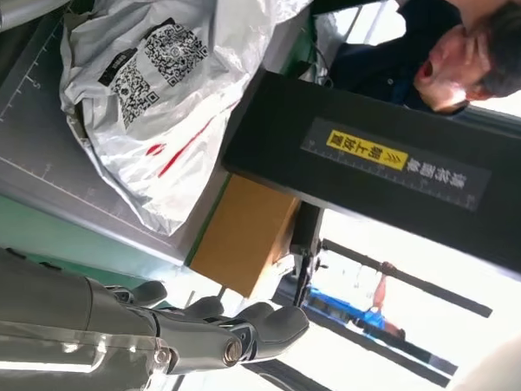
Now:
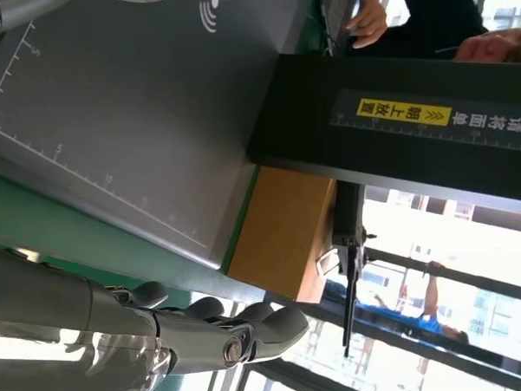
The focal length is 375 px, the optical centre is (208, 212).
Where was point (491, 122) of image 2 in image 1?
[437, 174]
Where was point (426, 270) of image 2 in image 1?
[380, 268]
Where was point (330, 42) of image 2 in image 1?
[319, 56]
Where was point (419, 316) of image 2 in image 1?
[366, 309]
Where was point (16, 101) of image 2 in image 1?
[13, 129]
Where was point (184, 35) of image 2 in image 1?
hidden
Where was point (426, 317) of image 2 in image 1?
[372, 311]
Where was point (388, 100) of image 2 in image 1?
[356, 136]
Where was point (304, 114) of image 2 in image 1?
[280, 134]
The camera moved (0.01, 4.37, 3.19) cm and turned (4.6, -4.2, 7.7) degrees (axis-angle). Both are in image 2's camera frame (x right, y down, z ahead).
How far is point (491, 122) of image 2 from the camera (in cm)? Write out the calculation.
In image 1: (437, 174)
Lens distortion: small
Corrected for the turn = (437, 174) rotated by (-4.6, 4.2, -7.7) degrees = (469, 170)
Shift in y = 170 - 122 = 48 px
Pixels from centre = 170 - 212 = -42 px
Depth = (focal length · move down - pixels from centre · move ahead) / shift = (375 · 4.37 - (-42) · 3.19) / 48 = (1638.75 - (-133.98)) / 48 = 1772.73 / 48 = 36.9 cm
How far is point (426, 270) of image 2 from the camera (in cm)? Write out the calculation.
In image 1: (380, 268)
Lens distortion: small
Corrected for the turn = (380, 268) rotated by (-4.6, 4.2, -7.7) degrees = (425, 275)
Shift in y = 275 - 270 = 5 px, too small to triangulate
Depth ≈ 252.1 cm
